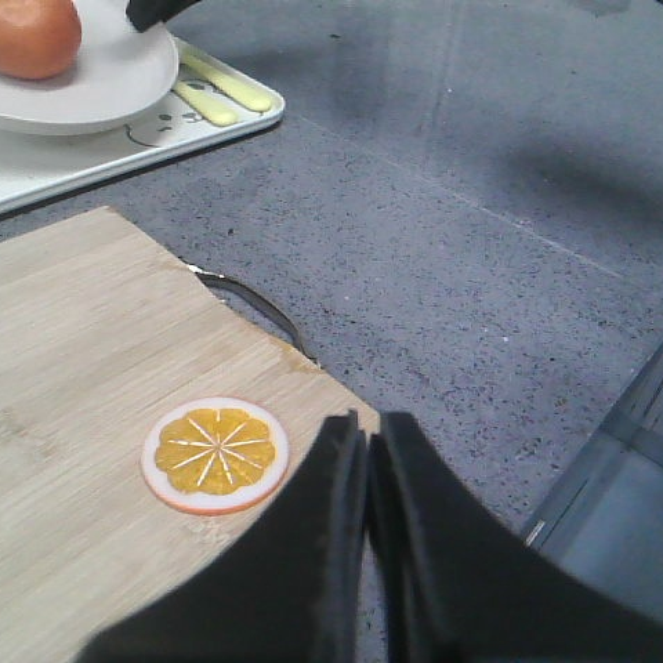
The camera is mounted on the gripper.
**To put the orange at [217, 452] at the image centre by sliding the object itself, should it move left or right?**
Right

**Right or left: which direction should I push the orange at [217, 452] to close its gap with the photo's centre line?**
Right

